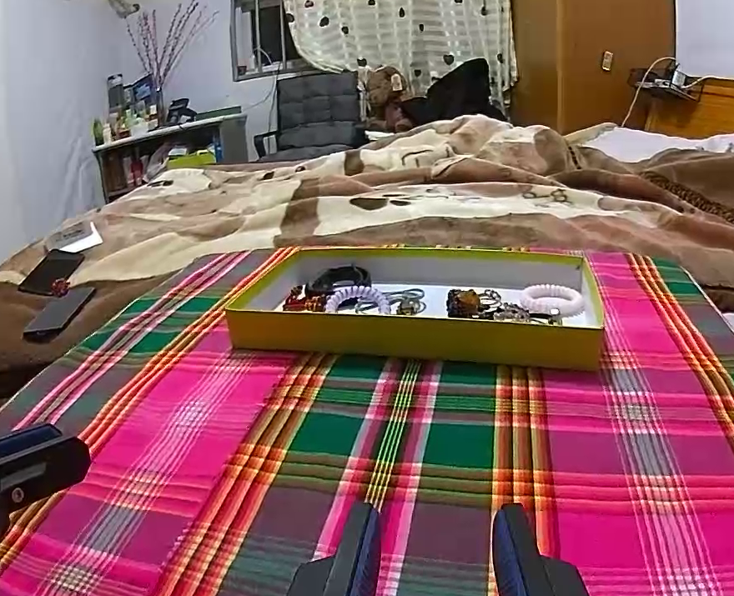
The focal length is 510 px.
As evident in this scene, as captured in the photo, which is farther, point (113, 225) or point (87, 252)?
point (113, 225)

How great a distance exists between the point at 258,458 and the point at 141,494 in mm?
72

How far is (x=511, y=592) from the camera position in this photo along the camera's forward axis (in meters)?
0.08

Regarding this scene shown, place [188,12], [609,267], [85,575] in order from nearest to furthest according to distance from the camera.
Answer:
1. [85,575]
2. [609,267]
3. [188,12]

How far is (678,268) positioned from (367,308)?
35.3cm

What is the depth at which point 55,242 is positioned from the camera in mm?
933

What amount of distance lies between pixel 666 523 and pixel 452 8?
2934 mm

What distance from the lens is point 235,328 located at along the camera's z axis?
15.59 inches

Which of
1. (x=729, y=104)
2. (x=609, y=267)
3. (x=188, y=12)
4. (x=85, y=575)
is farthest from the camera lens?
(x=188, y=12)

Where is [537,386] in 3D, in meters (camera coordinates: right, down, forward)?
(0.109, 0.055, 0.312)

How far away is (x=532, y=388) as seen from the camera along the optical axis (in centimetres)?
31.2

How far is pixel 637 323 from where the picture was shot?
386mm

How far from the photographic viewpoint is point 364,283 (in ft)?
1.54

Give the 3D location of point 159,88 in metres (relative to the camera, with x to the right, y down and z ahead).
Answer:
(-1.215, -1.250, 2.647)

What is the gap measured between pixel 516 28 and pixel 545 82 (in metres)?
0.56

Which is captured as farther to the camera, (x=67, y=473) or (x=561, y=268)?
(x=561, y=268)

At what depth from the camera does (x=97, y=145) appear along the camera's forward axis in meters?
2.40

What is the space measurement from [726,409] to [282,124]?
107.45 inches

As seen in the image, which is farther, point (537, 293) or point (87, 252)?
point (87, 252)

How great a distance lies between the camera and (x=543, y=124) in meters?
2.19

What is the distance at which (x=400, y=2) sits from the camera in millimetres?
2519

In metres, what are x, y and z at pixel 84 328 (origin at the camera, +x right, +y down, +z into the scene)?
(-0.410, 0.027, 0.663)

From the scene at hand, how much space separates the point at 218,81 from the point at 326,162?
66.64 inches
